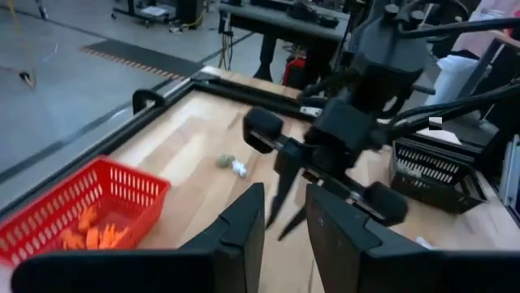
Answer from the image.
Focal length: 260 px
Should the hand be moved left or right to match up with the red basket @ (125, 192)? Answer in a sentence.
Relative to my fingers, the red basket is on my left.
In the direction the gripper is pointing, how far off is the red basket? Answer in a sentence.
The forward offset of the red basket from the gripper's fingertips along the gripper's pointing direction is 8.7 inches.
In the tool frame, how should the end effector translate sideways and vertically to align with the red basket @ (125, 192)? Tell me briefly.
Move 7.9 inches left and 4.9 inches down.
